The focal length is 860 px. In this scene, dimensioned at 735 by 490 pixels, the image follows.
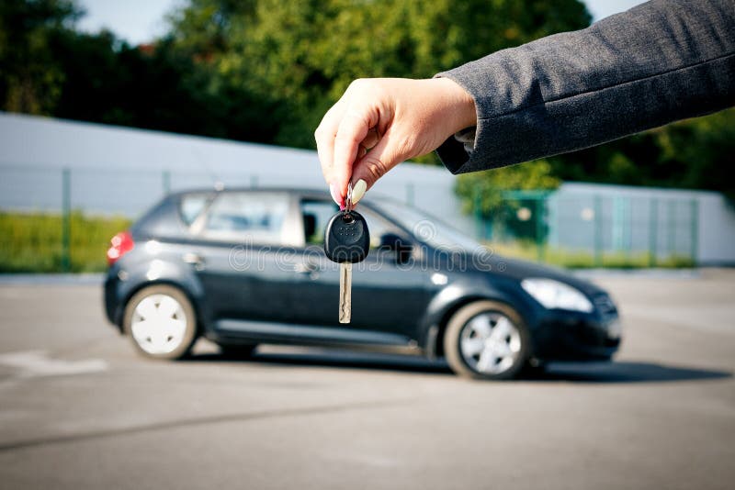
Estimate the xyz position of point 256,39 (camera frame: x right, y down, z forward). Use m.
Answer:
(-4.87, -9.03, 37.88)

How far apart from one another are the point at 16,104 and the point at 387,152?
105 feet

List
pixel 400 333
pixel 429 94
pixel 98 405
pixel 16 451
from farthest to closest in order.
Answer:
1. pixel 400 333
2. pixel 98 405
3. pixel 16 451
4. pixel 429 94

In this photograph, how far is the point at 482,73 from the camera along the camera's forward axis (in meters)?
1.44

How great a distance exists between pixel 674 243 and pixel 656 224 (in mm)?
900

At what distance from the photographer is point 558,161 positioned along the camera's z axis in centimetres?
3794

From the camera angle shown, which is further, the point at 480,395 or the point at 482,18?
the point at 482,18

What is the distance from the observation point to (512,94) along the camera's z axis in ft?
4.68

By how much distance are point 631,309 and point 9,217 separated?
1360 cm

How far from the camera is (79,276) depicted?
19.4 meters

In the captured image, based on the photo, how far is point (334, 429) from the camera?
536 cm

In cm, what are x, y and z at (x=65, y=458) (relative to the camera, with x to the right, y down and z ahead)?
(-162, 115, 463)

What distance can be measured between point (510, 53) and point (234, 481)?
10.7ft

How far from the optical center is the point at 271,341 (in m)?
7.70

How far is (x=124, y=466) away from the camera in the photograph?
4488mm

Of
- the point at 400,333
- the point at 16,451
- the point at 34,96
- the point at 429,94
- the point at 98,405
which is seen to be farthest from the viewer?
the point at 34,96

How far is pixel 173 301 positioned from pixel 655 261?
73.3 feet

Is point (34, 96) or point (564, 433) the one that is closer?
point (564, 433)

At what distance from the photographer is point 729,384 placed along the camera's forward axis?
7.23 meters

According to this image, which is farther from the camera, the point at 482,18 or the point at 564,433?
the point at 482,18

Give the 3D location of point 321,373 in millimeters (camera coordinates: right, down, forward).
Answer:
(-404, 1115, 7492)

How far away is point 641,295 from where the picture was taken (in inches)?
678

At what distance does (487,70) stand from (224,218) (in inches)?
273
